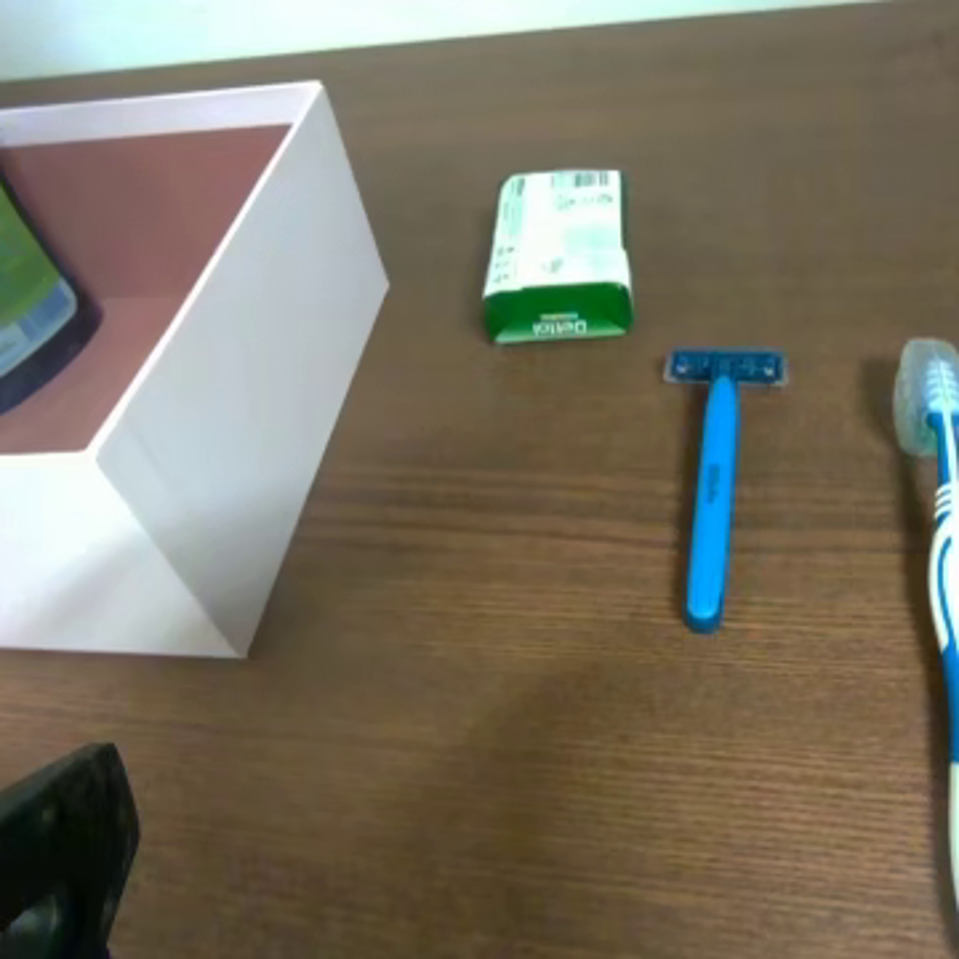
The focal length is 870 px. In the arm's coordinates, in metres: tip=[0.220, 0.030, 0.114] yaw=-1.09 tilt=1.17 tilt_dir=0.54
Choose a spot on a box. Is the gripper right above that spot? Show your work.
Box: pixel (209, 494)
Going straight down, the gripper lands: below the image
Offset right in the image ~ -0.105 m
Offset up in the image ~ 0.120 m
Image right, in the arm's axes = (cos(yaw), sin(yaw)) = (cos(-1.09), sin(-1.09)) = (0.462, -0.887)
Image up, in the arm's axes = (-sin(yaw), cos(yaw)) = (0.887, 0.462)
Move = offset right * image right + offset up * image up = -0.105 * (0.462, -0.887) + 0.120 * (0.887, 0.462) = (0.058, 0.149) m
New position = tip + move = (0.220, 0.030) + (0.058, 0.149) = (0.278, 0.179) m
Distance to move = sqrt(0.058**2 + 0.149**2) = 0.160 m
Lined up (within 0.02 m)? 0.160 >= 0.02, so no
